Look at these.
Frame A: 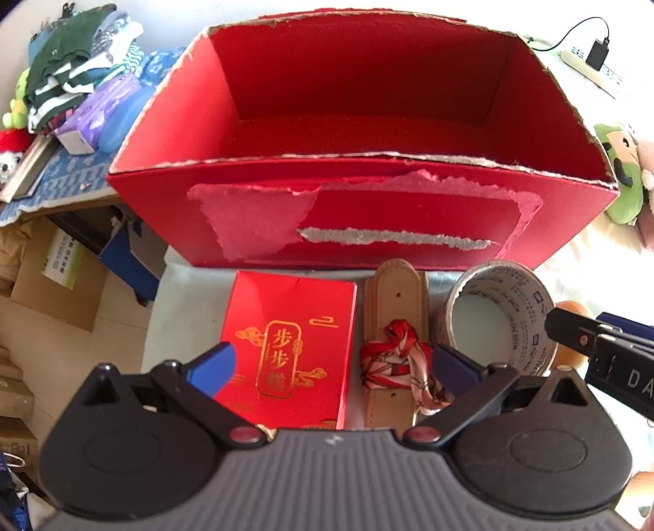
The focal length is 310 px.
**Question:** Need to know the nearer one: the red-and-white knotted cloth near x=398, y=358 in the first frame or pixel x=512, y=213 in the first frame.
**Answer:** pixel x=512, y=213 in the first frame

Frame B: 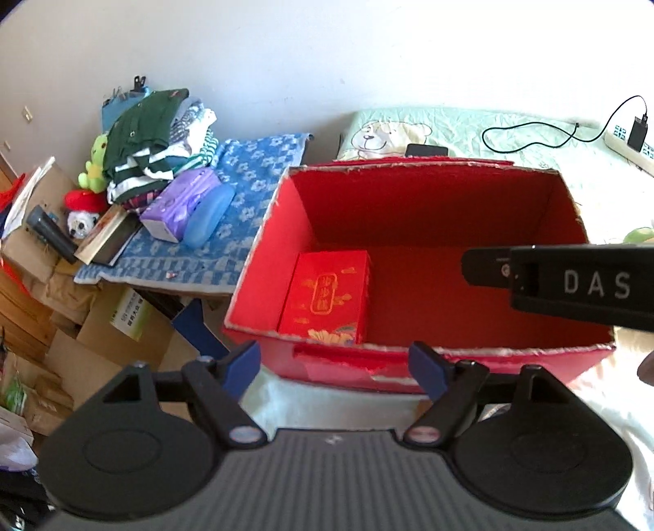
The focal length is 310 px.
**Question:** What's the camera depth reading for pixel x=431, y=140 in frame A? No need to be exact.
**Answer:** 29 cm

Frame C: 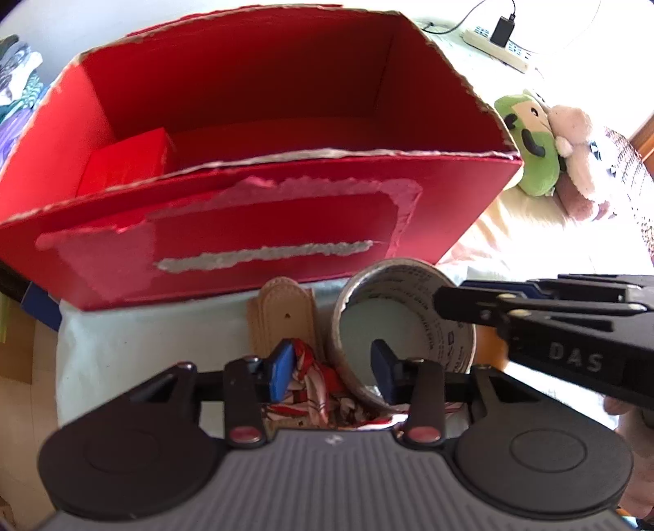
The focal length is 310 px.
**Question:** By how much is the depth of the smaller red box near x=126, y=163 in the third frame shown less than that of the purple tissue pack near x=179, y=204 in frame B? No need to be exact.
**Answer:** 29 cm

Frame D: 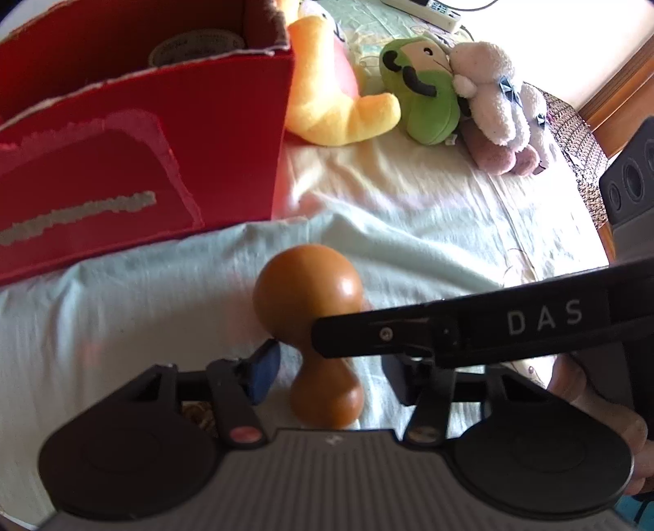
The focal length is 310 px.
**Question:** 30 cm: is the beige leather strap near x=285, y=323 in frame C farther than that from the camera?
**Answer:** nope

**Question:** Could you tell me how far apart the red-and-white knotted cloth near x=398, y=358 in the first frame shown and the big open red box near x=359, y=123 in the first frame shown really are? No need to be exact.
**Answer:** 25 cm

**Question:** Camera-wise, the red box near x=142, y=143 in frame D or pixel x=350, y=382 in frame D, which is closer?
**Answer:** the red box near x=142, y=143 in frame D

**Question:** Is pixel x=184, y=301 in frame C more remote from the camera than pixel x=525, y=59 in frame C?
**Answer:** nope

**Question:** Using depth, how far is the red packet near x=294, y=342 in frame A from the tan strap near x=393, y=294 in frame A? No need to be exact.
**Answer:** 7 cm

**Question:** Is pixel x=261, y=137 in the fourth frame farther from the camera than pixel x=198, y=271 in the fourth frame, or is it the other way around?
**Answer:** pixel x=198, y=271 in the fourth frame

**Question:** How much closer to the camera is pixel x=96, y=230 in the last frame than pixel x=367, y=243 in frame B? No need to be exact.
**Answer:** 26 cm

